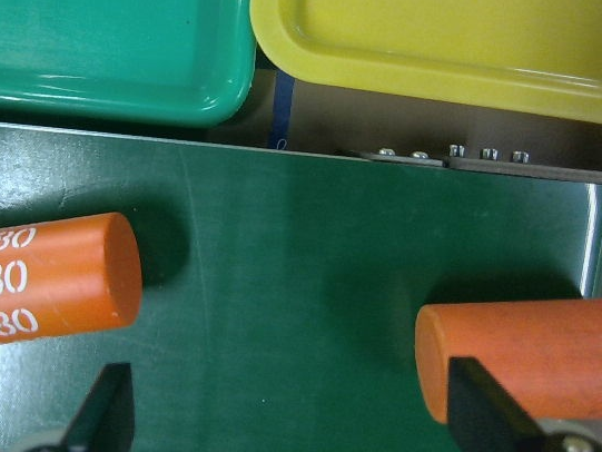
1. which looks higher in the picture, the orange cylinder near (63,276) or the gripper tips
the orange cylinder near (63,276)
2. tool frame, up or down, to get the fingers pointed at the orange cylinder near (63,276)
up
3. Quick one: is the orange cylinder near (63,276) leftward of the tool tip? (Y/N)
Y
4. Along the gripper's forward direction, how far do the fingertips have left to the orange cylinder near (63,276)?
3.3 cm
